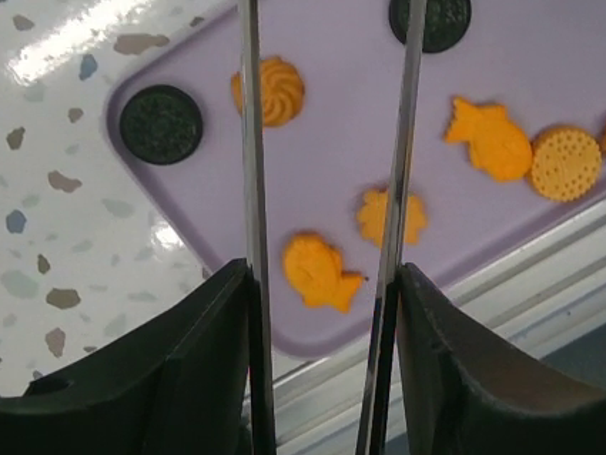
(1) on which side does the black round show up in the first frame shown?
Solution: Left
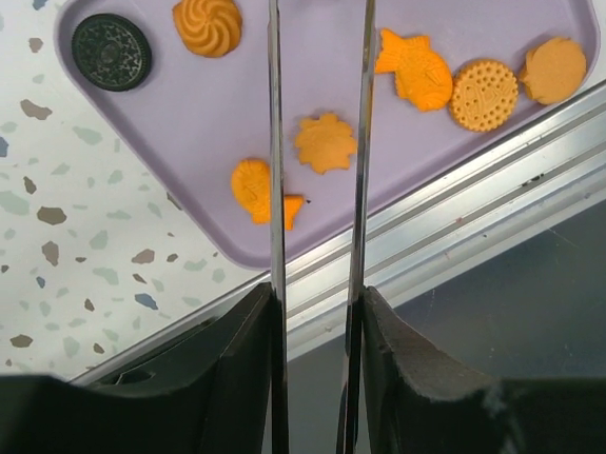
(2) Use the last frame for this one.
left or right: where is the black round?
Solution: Left
